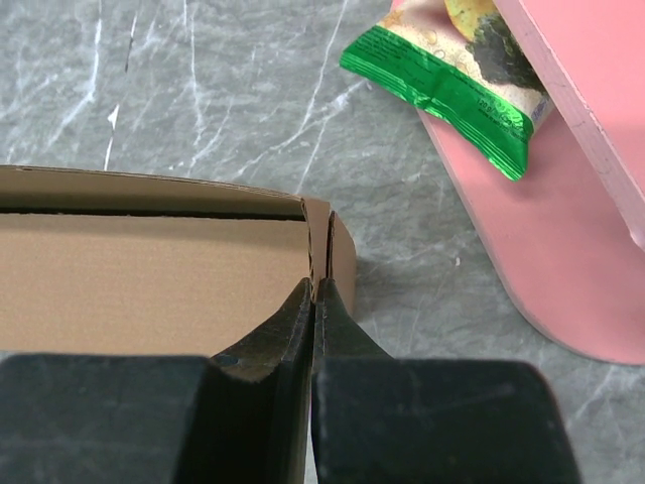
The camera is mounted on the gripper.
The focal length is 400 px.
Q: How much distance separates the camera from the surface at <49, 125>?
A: 40.9 cm
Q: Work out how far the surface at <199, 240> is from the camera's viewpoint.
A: 16.2 cm
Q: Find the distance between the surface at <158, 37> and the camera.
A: 42.1 cm
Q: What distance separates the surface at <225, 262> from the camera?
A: 16.0 cm
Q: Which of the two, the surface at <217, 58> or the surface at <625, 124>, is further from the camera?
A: The surface at <217, 58>
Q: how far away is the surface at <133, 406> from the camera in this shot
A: 3.1 cm
